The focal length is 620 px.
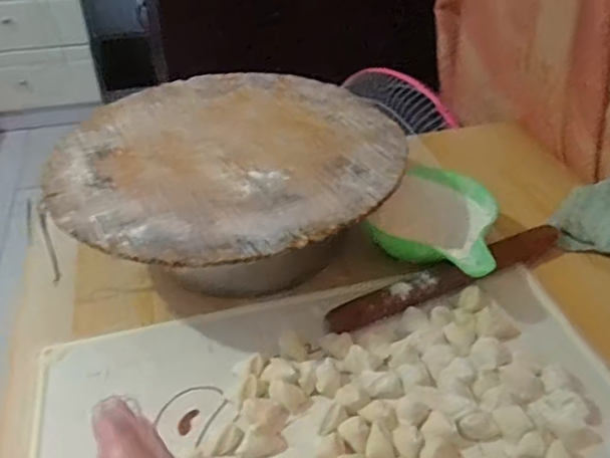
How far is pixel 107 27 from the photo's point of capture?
200.9cm

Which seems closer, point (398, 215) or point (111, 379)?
point (111, 379)

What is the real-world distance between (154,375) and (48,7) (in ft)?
5.433

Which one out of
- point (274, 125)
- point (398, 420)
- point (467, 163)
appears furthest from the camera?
point (467, 163)

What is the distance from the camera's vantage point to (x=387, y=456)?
0.483 metres

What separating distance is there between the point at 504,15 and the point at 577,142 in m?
0.223

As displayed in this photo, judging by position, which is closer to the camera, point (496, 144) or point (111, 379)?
point (111, 379)

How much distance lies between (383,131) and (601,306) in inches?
11.28

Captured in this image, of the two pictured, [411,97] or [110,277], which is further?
[411,97]

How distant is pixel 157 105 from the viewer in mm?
731

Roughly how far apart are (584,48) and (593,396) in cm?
42.6

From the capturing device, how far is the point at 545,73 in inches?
33.02

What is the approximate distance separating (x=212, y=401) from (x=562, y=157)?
0.603 m

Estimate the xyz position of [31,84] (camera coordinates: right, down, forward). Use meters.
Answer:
(-0.885, -0.466, 1.993)

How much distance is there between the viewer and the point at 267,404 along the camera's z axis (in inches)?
20.68

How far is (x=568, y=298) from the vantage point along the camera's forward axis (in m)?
0.627

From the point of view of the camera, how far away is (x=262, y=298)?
679 millimetres

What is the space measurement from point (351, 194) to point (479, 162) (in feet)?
1.094

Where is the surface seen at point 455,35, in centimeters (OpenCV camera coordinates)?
(25.5, -32.6, 103.9)

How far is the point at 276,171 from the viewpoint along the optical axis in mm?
600

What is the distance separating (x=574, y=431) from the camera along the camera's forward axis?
502 mm

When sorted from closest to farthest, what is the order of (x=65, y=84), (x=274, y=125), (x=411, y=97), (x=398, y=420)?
(x=398, y=420) → (x=274, y=125) → (x=411, y=97) → (x=65, y=84)

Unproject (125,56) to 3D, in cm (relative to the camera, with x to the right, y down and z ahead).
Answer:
(-60.1, -57.8, 206.8)
